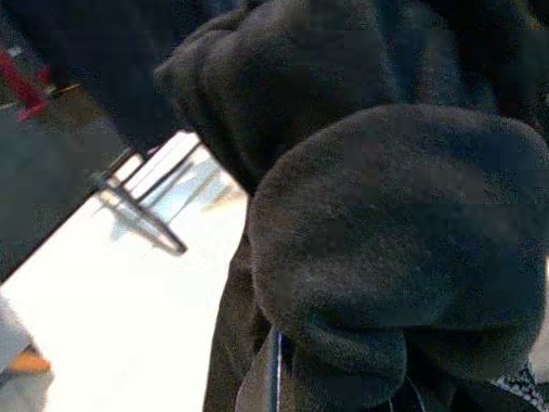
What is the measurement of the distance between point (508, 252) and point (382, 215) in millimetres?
19

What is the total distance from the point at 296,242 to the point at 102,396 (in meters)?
1.129

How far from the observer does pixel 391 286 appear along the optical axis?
0.204 ft

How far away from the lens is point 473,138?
6.4cm

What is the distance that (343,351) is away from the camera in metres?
0.063

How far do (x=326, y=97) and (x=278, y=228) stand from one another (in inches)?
1.06

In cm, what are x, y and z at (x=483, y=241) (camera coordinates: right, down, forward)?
(2.9, 0.5, 6.1)

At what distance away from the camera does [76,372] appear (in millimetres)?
1084

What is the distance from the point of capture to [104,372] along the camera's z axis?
41.74 inches

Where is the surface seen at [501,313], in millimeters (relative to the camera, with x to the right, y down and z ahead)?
(35, 17, 67)

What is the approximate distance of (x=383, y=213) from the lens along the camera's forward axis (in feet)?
0.204

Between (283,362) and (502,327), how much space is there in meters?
0.036

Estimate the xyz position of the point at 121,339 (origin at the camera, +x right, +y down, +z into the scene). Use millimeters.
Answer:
(-388, 339, 1104)

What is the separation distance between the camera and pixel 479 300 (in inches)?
2.55

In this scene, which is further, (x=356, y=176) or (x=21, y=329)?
(x=21, y=329)

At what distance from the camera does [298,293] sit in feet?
0.214

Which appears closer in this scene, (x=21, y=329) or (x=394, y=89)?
(x=394, y=89)

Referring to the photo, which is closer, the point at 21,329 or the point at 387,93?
the point at 387,93

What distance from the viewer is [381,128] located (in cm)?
6.5

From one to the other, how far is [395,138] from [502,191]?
0.057 feet

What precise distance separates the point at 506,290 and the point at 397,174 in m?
0.024
